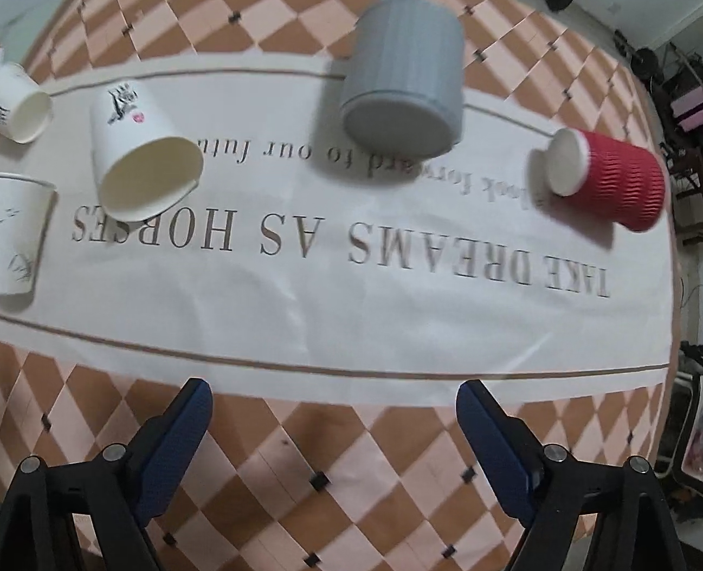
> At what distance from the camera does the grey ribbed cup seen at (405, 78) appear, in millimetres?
About 150 mm.
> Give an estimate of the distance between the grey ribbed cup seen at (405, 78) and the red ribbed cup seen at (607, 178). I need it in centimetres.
About 17.2 cm.
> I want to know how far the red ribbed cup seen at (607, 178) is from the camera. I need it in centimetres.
About 18.9 cm.
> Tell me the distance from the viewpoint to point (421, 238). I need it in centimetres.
About 22.0 cm.
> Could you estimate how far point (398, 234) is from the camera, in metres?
About 0.218 m.
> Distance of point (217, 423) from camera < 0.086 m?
No.
